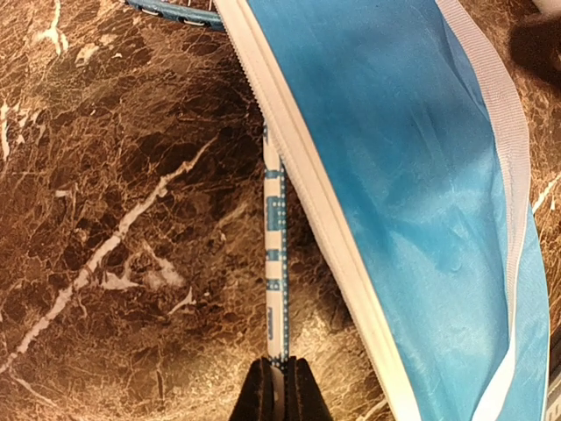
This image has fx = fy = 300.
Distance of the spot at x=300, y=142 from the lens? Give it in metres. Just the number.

0.089

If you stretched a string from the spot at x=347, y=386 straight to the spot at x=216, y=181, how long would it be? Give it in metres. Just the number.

0.128

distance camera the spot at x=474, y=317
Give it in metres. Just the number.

0.126

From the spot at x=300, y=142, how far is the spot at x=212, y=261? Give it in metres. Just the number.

0.076

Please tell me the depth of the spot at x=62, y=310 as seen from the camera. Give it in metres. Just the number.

0.129

